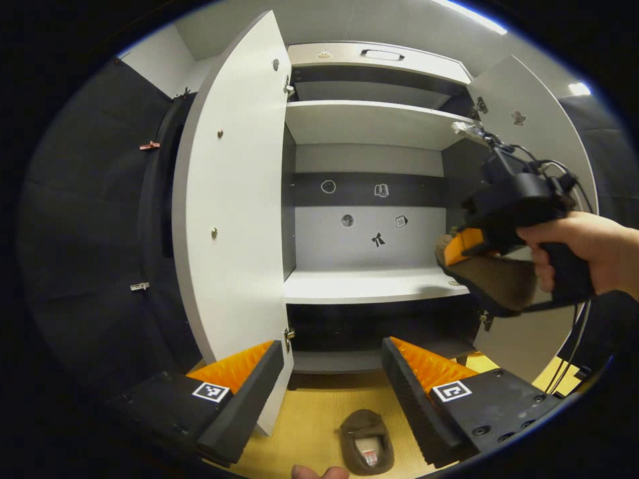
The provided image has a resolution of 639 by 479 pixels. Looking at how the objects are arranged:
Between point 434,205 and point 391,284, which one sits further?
point 434,205

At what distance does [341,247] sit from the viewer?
65.6 cm

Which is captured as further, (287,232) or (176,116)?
(176,116)

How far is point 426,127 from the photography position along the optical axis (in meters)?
0.43

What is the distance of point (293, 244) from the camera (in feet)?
2.02

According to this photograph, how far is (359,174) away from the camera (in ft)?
2.09

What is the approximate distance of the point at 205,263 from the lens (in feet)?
0.48

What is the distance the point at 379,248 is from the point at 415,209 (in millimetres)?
186

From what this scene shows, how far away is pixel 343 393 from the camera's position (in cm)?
40.0

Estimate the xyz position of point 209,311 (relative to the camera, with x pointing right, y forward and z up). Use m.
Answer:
(-0.088, 0.143, -0.064)

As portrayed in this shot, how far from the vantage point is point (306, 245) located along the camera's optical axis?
0.66 metres

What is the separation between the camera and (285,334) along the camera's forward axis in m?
0.36

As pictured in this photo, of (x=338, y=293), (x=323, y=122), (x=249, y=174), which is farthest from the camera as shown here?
(x=323, y=122)

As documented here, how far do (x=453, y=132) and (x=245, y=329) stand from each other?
653 mm

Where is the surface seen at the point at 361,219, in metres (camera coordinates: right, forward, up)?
(0.130, 0.647, 0.072)

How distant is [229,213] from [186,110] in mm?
1116

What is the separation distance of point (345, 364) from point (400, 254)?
1.372 ft
